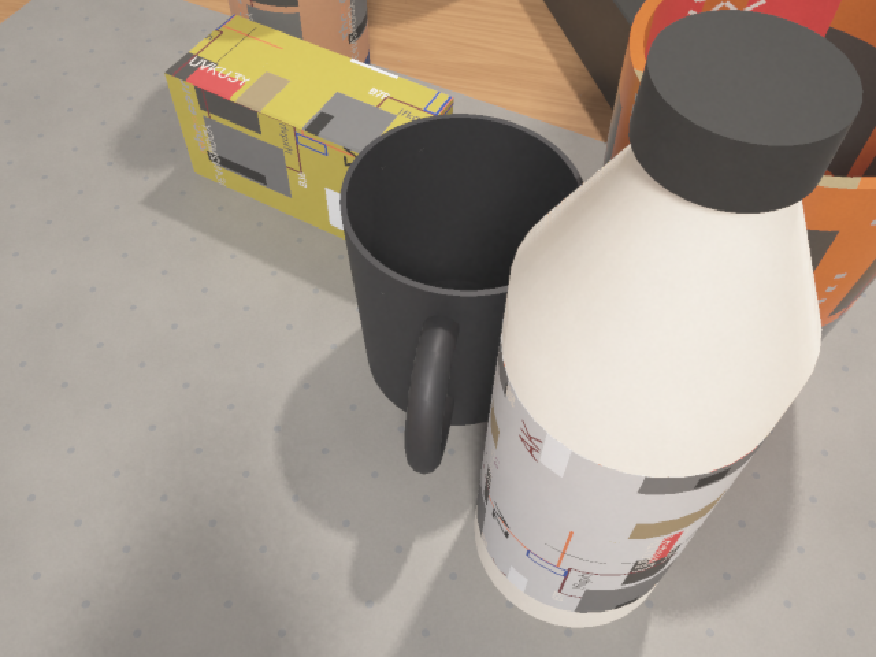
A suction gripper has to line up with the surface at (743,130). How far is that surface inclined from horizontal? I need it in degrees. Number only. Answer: 0
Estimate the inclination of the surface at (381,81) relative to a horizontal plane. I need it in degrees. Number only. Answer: 0
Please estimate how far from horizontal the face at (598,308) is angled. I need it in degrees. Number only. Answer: 64
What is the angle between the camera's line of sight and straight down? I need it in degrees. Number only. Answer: 35
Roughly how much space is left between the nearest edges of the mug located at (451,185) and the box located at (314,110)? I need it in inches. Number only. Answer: 0.4
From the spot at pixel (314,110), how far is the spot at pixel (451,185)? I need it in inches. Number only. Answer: 2.3
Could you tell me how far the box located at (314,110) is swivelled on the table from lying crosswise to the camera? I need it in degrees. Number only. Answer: 29
